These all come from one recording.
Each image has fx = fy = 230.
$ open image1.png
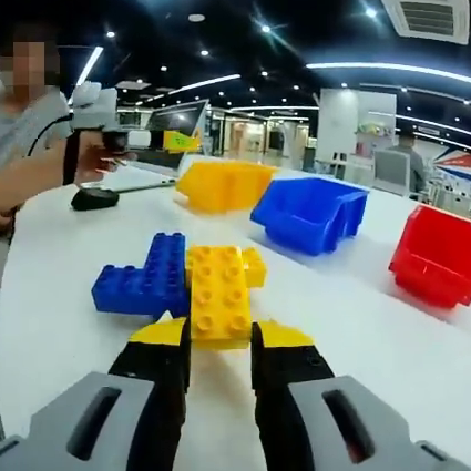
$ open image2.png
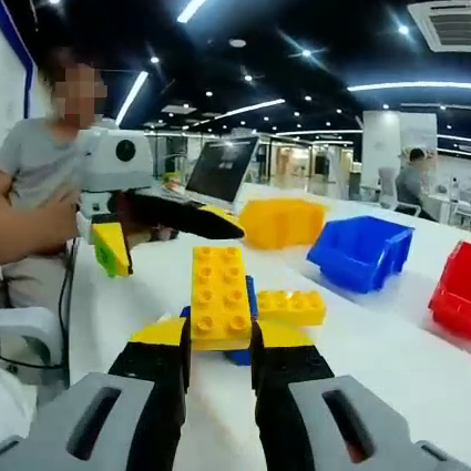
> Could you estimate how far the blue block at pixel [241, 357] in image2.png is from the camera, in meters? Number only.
0.162
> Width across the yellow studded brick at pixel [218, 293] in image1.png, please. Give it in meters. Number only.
0.032
